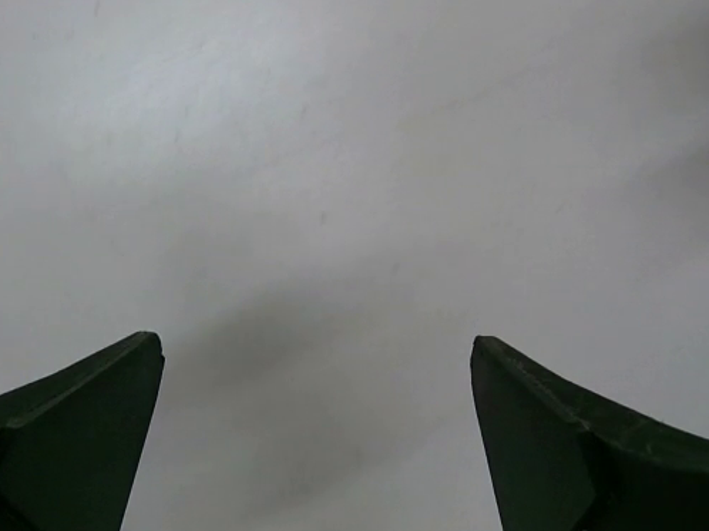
Seen from the camera, the surface at (x=316, y=289) lies at a depth of 0.34m.
Seen from the camera, the surface at (x=305, y=40) lies at a depth of 0.32m.
Seen from the camera, the surface at (x=459, y=60) lies at a depth of 0.34m.
Seen from the camera, the surface at (x=443, y=123) lies at a depth of 0.35m.
Seen from the camera, the surface at (x=658, y=442) lies at a depth of 0.08m.
Seen from the camera, the surface at (x=573, y=453) lies at a depth of 0.09m.
The surface at (x=676, y=528) appears at a camera distance of 0.06m.
